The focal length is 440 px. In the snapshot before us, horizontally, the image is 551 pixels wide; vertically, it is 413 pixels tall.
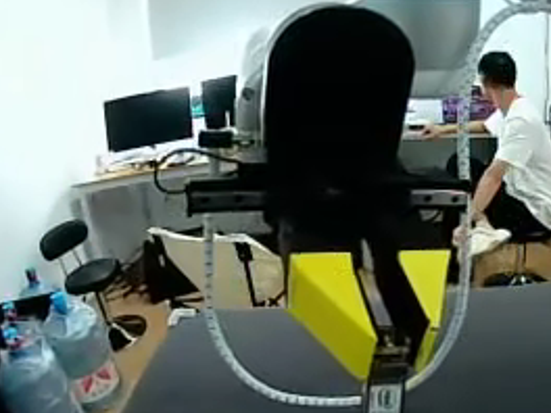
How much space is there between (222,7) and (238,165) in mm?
2922

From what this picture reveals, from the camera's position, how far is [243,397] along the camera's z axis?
0.47 m

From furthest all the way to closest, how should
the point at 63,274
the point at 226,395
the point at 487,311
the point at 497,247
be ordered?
the point at 63,274 → the point at 497,247 → the point at 487,311 → the point at 226,395

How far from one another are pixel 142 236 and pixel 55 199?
0.86 m

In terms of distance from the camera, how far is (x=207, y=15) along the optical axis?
2795 millimetres

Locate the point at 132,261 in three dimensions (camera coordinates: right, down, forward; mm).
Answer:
(-1035, 352, 3023)

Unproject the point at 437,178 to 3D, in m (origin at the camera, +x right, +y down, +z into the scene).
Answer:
(0.078, -0.015, 0.205)

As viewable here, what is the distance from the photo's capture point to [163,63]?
2935mm

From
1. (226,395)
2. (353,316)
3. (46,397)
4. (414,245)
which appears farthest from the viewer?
(46,397)

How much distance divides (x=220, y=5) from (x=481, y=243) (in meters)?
2.24

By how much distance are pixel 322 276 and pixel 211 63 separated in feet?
9.73

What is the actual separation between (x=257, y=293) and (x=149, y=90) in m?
2.13

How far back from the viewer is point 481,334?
48.7 cm

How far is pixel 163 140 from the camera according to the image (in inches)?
111.02

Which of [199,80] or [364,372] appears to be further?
[199,80]

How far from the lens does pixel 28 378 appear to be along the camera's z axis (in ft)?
4.25

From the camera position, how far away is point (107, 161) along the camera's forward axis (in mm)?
2819

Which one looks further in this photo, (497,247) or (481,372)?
(497,247)

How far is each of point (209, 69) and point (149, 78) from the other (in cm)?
45.7

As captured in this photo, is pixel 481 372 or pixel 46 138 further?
pixel 46 138

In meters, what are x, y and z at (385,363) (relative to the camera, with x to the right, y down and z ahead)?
(0.033, 0.048, 0.125)

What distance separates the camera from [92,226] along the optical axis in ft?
9.02

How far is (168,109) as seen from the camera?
279.2 cm
